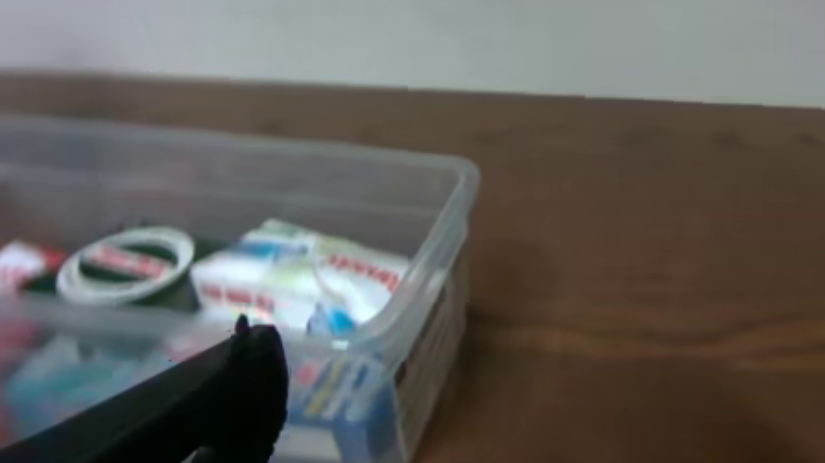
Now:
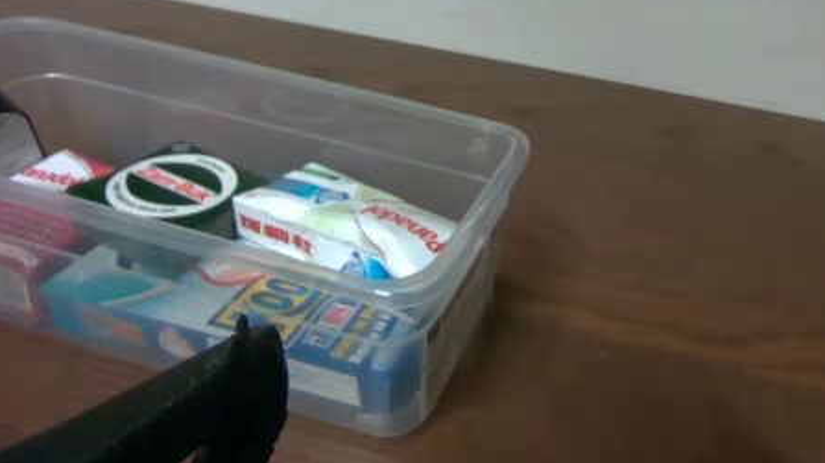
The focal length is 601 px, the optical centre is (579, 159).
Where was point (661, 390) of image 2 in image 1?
[644, 397]
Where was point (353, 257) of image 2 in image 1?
[317, 310]
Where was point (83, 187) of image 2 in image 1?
[34, 280]
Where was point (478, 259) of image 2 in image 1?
[442, 294]
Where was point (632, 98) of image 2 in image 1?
[592, 110]
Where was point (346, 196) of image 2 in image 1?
[304, 250]
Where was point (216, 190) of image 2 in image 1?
[173, 262]
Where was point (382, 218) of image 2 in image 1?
[342, 267]
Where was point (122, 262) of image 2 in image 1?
[83, 350]
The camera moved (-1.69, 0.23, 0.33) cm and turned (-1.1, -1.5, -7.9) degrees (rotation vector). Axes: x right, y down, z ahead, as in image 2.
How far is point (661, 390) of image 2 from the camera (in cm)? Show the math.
In image 1: (644, 397)
Lens distortion: small
With the camera's turn undone = (644, 397) rotated by (1.1, 1.5, 7.9) degrees = (627, 392)
Shift in x = 627 − 661 = -34 px
Pixels from centre = 627 − 579 = 48 px
Depth = (focal length × move right − pixels from centre × move ahead) ÷ shift = (601 × (-1.69) − 48 × 0.33) ÷ (-34) = (-1015.69 − 15.84) ÷ (-34) = -1031.53 ÷ (-34) = 30.3 cm
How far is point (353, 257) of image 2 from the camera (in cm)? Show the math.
In image 1: (317, 310)
Lens distortion: small
With the camera's turn undone = (317, 310) rotated by (1.1, 1.5, 7.9) degrees = (319, 260)
Shift in x = 319 − 353 = -34 px
Pixels from centre = 319 − 579 = -260 px
Depth = (focal length × move right − pixels from centre × move ahead) ÷ shift = (601 × (-1.69) − (-260) × 0.33) ÷ (-34) = (-1015.69 − (-85.8)) ÷ (-34) = -929.89 ÷ (-34) = 27.3 cm
